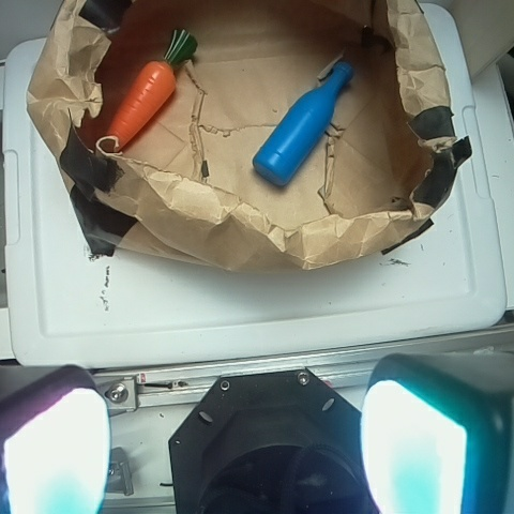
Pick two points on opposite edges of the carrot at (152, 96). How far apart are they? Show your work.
Physical span: about 3.0 cm
Endpoints: (132, 83), (164, 104)
Span in the image = sqrt((164 - 132)^2 + (104 - 83)^2) = 38 px
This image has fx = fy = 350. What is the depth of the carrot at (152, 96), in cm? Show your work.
Depth = focal length * physical span / span in the image = 350 * 3.0 / 38 = 27.6 cm
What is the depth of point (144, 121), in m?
0.29
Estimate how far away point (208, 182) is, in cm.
29.5
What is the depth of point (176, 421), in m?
0.28
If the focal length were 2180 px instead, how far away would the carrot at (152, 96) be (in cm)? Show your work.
Depth = focal length * physical span / span in the image = 2180 * 3.0 / 38 = 172.1 cm
